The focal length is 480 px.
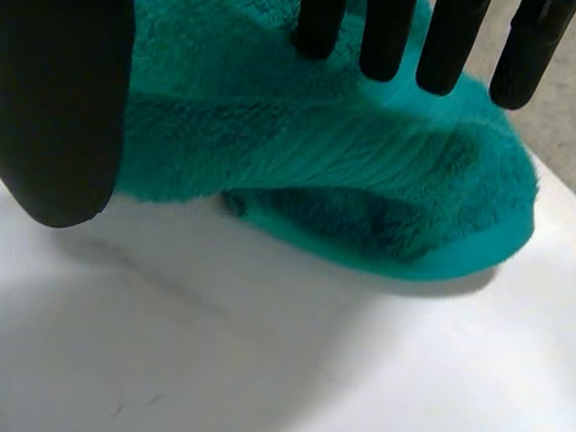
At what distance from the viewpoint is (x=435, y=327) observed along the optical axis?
0.17 m

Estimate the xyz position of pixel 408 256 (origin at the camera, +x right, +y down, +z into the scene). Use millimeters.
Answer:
(46, 15, 179)

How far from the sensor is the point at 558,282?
0.27 meters

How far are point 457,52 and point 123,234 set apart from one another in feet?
0.34

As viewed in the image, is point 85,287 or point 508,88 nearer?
point 85,287

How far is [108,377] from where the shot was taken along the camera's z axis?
98 millimetres

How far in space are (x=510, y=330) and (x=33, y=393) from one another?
0.587 ft

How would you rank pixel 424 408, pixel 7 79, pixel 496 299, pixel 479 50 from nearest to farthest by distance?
pixel 7 79, pixel 424 408, pixel 496 299, pixel 479 50

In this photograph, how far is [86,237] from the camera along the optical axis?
4.58 inches

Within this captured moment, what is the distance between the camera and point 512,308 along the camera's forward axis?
0.698ft

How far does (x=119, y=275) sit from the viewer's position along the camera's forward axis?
0.376 feet

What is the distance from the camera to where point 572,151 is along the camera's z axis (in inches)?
19.33

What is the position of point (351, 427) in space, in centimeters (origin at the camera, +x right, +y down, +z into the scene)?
(1.6, 5.3, 12.2)

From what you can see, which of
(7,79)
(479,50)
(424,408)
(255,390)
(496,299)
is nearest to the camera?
(7,79)

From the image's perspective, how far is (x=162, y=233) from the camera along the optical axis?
0.427 ft

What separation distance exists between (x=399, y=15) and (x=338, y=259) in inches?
3.14

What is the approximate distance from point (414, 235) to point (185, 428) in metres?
0.11

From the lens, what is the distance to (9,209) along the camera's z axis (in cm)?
11.0

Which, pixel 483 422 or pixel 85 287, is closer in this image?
pixel 85 287

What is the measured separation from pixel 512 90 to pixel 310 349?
0.301 feet

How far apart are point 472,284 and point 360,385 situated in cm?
9.8

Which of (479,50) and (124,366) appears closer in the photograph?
(124,366)

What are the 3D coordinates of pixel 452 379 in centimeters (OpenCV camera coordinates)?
(5.4, 5.3, 15.6)
